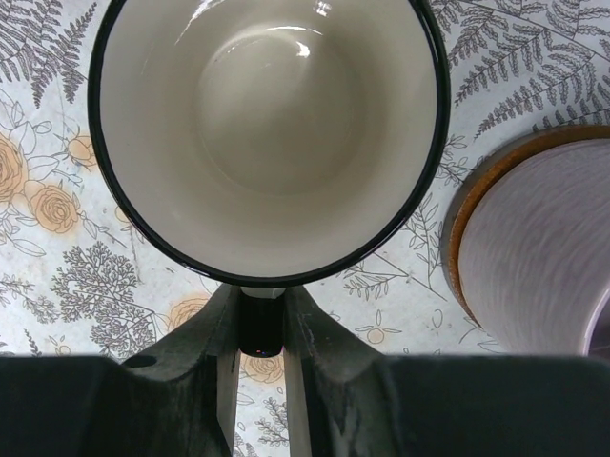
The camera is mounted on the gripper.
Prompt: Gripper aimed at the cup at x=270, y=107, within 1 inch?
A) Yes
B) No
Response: B

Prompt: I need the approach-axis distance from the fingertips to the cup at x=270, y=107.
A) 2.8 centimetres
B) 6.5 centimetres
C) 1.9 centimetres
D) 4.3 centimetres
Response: D

